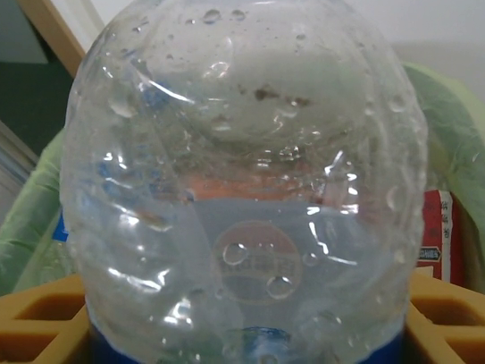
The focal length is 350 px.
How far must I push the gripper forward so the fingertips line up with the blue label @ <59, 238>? ~9.6 centimeters
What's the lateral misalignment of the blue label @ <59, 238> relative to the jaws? 11.8 centimeters to the left
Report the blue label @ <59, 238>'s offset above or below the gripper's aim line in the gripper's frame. 7.3 centimeters down
